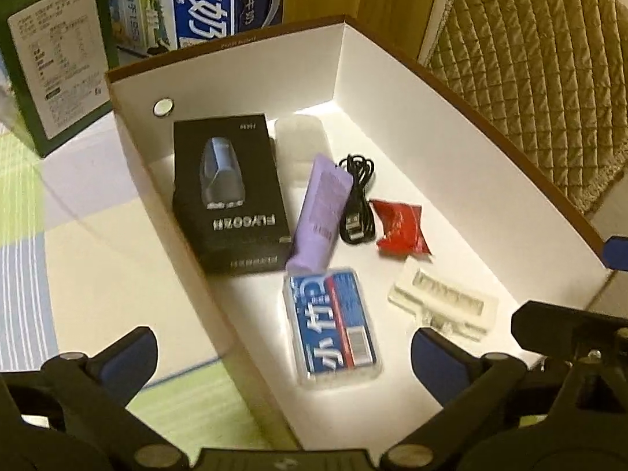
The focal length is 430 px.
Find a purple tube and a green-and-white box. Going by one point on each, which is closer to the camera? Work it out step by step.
Purple tube: at (329, 183), depth ≈ 37.0 cm
Green-and-white box: at (18, 3), depth ≈ 28.3 cm
Comparison: 28.3 < 37.0
Closer: green-and-white box
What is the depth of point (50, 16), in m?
0.319
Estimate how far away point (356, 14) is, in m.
0.703
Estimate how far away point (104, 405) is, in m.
0.074
